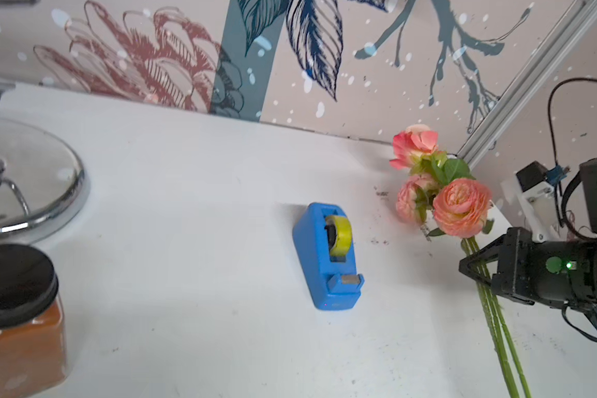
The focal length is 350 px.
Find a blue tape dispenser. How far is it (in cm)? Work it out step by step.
Position in the image: (322, 231)
Endpoints: (314, 203), (341, 309)
Span in the image = √((341 − 314)² + (309 − 203)²) = 109 px
Real span ≈ 12.1 cm
Depth = focal length × real span / span in the image = 350 × 12.1 / 109 = 38.9 cm
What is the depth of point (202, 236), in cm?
38.5
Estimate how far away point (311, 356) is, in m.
0.35
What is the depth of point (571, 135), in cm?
72.9
